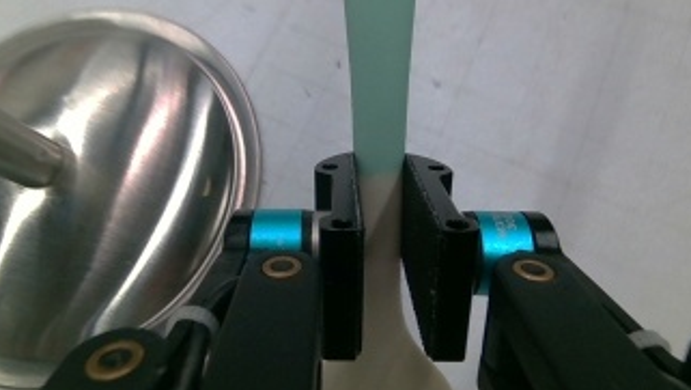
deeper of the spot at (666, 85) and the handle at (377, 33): the spot at (666, 85)
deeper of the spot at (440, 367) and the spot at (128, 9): the spot at (128, 9)
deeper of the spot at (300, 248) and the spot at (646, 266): the spot at (646, 266)
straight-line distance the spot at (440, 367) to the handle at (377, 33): 10.7 centimeters
